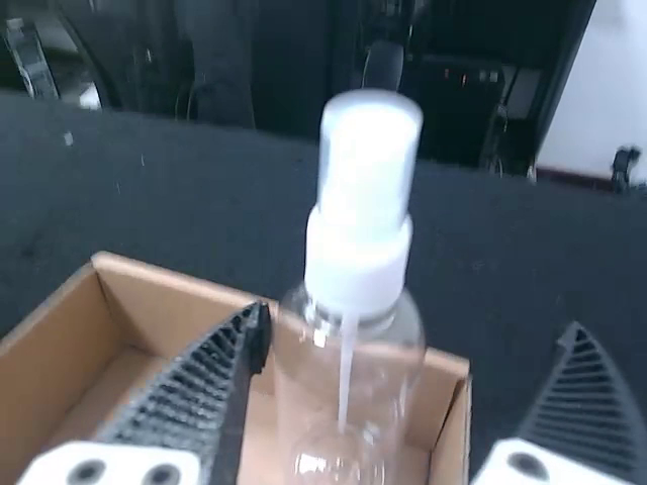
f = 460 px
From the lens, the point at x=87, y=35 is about 0.579 m away.
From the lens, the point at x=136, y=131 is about 0.356 m away.
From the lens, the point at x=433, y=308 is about 0.238 m away.
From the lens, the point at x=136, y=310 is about 0.197 m away.
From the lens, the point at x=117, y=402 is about 0.197 m away.
